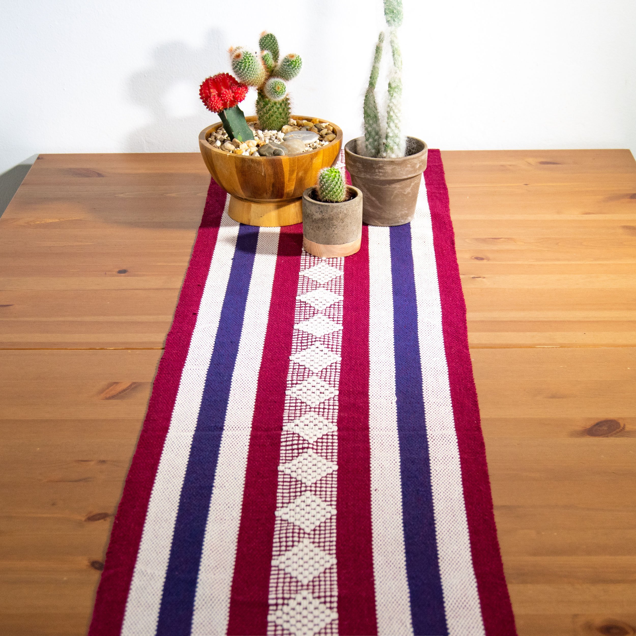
Depth reading at the spiny cactus at (373, 107)?
a) 0.67 meters
b) 1.34 meters
Answer:
b
Depth reading at the weathered clay pot at (387, 182)?
a) 0.66 meters
b) 1.33 meters
Answer:
b
Depth reading at the green cactus at (395, 105)?
a) 1.31 meters
b) 0.68 meters
c) 0.35 meters
Answer:
a
Depth reading at the point at (506, 302)?
a) 0.66 meters
b) 0.35 meters
c) 2.30 meters
d) 1.23 meters
Answer:
d
